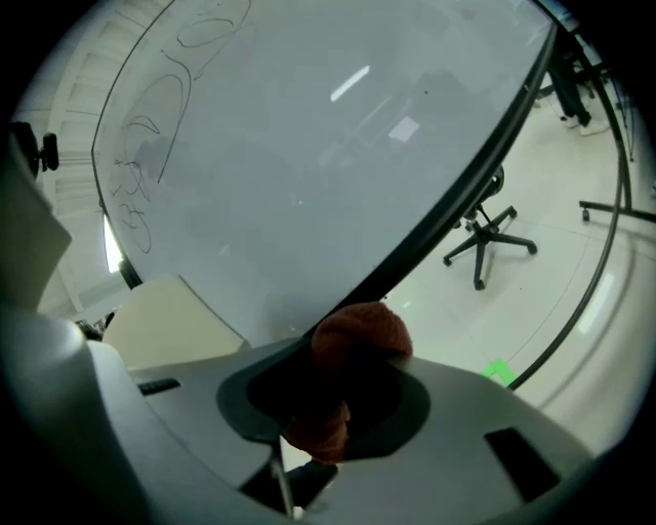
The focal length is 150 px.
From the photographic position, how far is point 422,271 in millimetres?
1228

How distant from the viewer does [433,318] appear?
88.1 centimetres

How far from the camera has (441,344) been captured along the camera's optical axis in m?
0.714

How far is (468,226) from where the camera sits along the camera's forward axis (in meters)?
1.012

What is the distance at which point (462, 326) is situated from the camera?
66.1 cm

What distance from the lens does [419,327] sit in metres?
0.912

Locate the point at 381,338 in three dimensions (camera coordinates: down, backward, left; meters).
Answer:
(0.049, -0.089, -0.035)

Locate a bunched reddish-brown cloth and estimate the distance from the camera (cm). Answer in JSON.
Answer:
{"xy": [358, 336], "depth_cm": 9.2}

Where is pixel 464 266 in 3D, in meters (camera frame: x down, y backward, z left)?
(0.038, -0.903, -1.010)

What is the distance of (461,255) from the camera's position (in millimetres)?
972

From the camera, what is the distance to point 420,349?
0.791 metres

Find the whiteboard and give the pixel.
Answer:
(451, 195)
